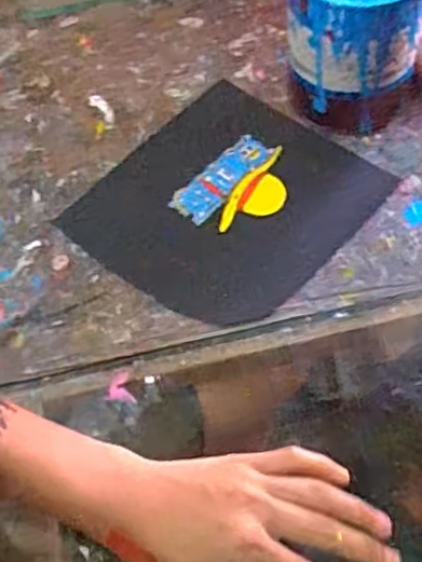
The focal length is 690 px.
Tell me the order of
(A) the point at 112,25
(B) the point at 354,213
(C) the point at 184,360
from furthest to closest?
(A) the point at 112,25
(B) the point at 354,213
(C) the point at 184,360

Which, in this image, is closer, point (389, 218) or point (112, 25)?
point (389, 218)

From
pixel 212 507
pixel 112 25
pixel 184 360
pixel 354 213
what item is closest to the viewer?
pixel 212 507

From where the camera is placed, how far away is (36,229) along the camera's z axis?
58.4 centimetres

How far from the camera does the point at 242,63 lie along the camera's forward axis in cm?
67.0

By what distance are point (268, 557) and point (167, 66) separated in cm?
47.0

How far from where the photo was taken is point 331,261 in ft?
1.78

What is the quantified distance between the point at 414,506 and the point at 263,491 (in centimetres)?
11.4

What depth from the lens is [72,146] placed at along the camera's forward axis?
62.8 cm

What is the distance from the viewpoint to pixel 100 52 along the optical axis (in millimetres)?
688

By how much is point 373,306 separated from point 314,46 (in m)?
0.21

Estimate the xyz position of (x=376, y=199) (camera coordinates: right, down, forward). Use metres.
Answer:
(0.138, -0.069, 0.576)

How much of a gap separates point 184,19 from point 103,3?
0.10 meters

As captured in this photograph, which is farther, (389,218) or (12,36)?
(12,36)

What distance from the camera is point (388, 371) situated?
1.645 feet

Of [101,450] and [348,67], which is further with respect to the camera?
[348,67]

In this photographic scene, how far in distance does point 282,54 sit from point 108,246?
0.850ft

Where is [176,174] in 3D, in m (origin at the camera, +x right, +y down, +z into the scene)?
(-0.030, -0.092, 0.596)

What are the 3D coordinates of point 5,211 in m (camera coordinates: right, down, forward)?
(-0.177, -0.060, 0.598)

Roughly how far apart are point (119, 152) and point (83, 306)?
0.16 m

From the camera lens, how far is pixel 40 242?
22.59 inches

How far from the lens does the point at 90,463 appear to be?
0.42m

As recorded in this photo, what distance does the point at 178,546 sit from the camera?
392 mm
